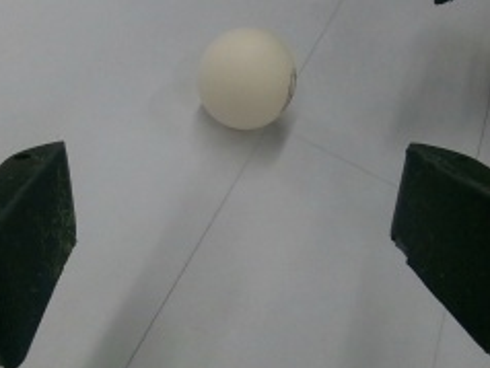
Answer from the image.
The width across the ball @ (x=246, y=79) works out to 38 millimetres.
